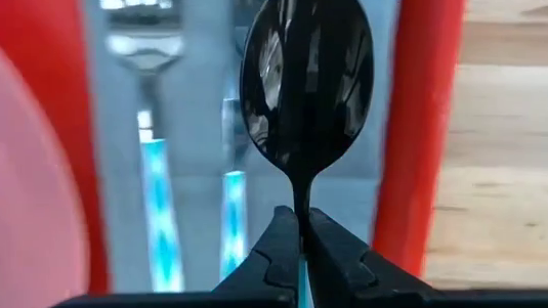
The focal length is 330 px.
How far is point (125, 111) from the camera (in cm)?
13.8
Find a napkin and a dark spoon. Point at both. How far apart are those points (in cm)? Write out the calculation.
Napkin: at (197, 100), depth ~ 13.5 cm
Dark spoon: at (306, 71), depth ~ 8.7 cm
Difference across the image ~ 4.0 cm
Depth difference = 13.5 - 8.7 = 4.8 cm
Total distance = sqrt(difference across the image**2 + depth difference**2) = sqrt(4.0**2 + 4.8**2) = 6.2 cm
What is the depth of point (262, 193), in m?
0.145
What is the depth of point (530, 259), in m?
0.159
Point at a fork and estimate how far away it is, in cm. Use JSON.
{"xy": [145, 54], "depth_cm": 13.1}
